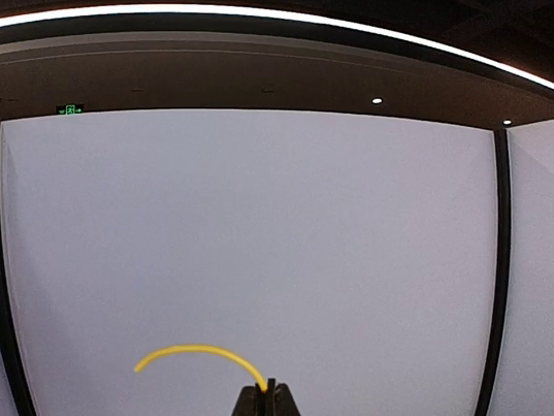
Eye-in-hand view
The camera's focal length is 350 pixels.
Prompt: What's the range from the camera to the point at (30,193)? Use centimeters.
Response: It's 53.2 cm away.

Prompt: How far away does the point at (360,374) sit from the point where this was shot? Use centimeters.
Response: 74.2 cm or so.

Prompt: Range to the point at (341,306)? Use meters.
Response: The depth is 0.721 m.

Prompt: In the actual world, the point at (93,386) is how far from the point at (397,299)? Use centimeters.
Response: Approximately 68.0 cm.

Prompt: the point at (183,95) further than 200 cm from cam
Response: yep

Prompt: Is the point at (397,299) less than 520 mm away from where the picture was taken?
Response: nope

